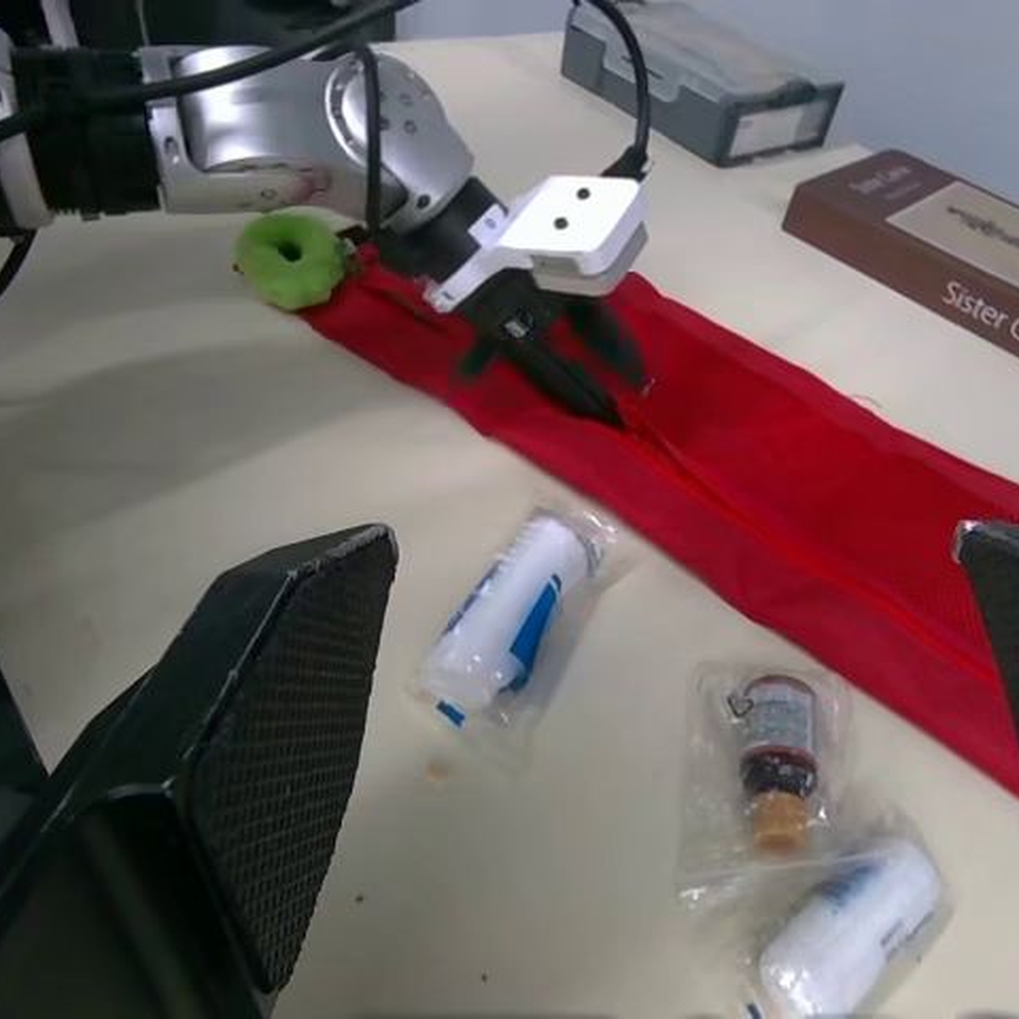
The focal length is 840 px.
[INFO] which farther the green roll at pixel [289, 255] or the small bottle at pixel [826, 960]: the green roll
